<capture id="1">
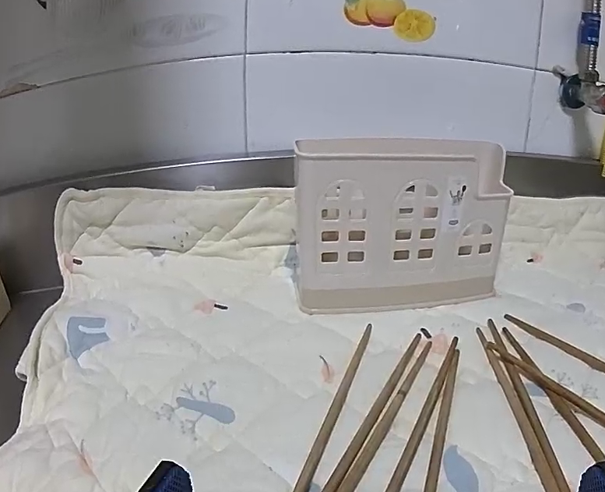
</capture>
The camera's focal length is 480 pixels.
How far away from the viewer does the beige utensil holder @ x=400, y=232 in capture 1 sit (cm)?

39.9cm

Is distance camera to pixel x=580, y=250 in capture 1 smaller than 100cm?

yep

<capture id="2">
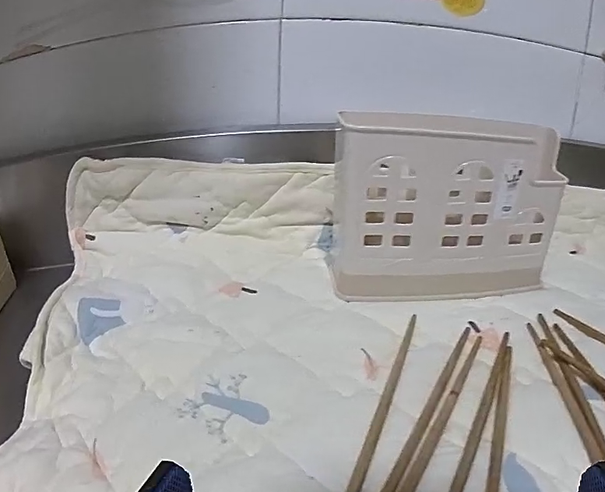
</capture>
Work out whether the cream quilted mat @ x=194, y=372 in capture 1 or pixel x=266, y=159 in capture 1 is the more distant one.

pixel x=266, y=159 in capture 1

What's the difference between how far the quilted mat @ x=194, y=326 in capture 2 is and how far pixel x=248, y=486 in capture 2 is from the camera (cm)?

12.9cm

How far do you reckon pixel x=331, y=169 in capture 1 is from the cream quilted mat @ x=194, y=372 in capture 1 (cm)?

18.8cm

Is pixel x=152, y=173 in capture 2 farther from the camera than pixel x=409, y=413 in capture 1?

yep

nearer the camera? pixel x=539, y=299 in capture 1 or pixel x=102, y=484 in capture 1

pixel x=102, y=484 in capture 1

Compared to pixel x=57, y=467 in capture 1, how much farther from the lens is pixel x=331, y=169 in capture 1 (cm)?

11.2cm

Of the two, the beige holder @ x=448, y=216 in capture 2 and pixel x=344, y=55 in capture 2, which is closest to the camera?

the beige holder @ x=448, y=216 in capture 2

